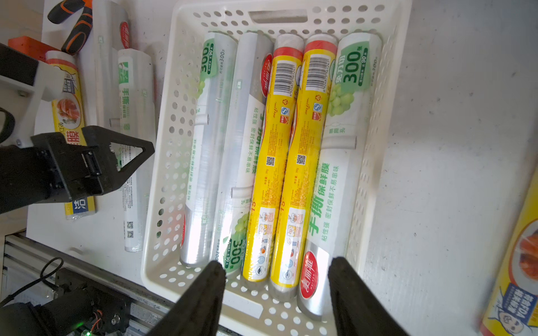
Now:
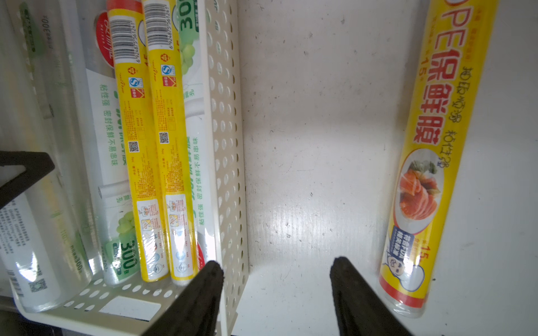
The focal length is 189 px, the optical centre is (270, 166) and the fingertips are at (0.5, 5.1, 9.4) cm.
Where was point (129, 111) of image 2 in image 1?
[275, 132]
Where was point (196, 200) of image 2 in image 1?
[322, 218]
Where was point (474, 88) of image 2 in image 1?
out of view
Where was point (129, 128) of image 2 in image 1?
[271, 146]
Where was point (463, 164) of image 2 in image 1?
out of view
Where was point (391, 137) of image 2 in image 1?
[507, 199]
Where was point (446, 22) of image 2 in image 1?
out of view
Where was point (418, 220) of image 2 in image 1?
out of view
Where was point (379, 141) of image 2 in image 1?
[493, 201]
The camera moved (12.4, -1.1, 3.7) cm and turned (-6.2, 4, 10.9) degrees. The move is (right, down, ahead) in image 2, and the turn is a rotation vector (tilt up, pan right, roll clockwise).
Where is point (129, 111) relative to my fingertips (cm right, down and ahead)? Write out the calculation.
In image 1: (275, 132)
Lens distortion: small
Corrected for the turn = (275, 132) rotated by (6.2, -4, -10.9) degrees = (253, 111)
Parallax in x = 253 - 129 = 124 px
Pixels from centre = 253 - 270 = -17 px
Depth = (focal length * move right - pixels from centre * move ahead) / parallax = (189 * 12.4 - (-17) * 3.7) / 124 = (2343.6 - (-62.9)) / 124 = 2406.5 / 124 = 19.4 cm
Right of the camera ≈ -14.5 cm
Down from the camera ≈ -5.3 cm
Offset = (right, down, depth) - fingertips = (-14.5, -5.3, 19.4) - (0.5, 5.1, 9.4) = (-15.0, -10.4, 10.0) cm
Would closing now pinch that exact spot? no
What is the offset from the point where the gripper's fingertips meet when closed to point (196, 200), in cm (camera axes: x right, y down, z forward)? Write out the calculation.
In image 1: (322, 218)
Lens distortion: small
Corrected for the turn = (322, 218) rotated by (6.2, -4, -10.9) degrees = (314, 187)
Parallax in x = 314 - 196 = 118 px
Pixels from centre = 314 - 270 = 44 px
Depth = (focal length * move right - pixels from centre * move ahead) / parallax = (189 * 12.4 - 44 * 3.7) / 118 = (2343.6 - 162.8) / 118 = 2180.8 / 118 = 18.5 cm
Right of the camera = (x - centre x) * depth / focal length = (196 - 270) * 18.5 / 189 = -7.2 cm
Down from the camera = (y - centre y) * depth / focal length = (200 - 166) * 18.5 / 189 = 3.3 cm
Offset = (right, down, depth) - fingertips = (-7.2, 3.3, 18.5) - (0.5, 5.1, 9.4) = (-7.7, -1.8, 9.1) cm
Would closing now pinch that exact spot? no
